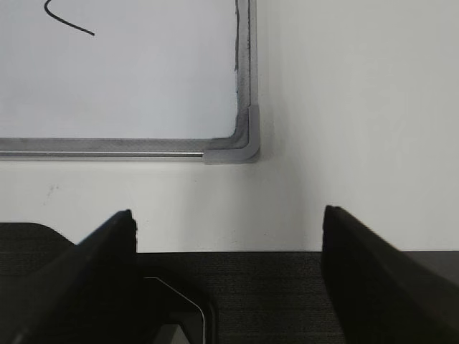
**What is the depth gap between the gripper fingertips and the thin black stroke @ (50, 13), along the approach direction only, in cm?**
~25.2 cm

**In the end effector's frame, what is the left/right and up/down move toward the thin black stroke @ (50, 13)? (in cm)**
15.6 cm to the left; 6.0 cm up

